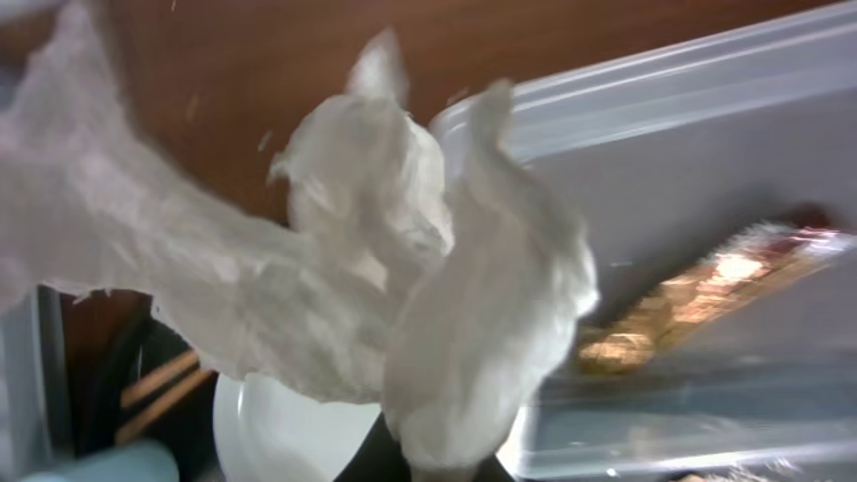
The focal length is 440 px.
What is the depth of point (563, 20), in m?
0.300
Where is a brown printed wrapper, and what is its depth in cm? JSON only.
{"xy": [778, 252], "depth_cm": 25.8}
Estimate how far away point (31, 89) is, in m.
0.358
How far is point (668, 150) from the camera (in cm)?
28.0
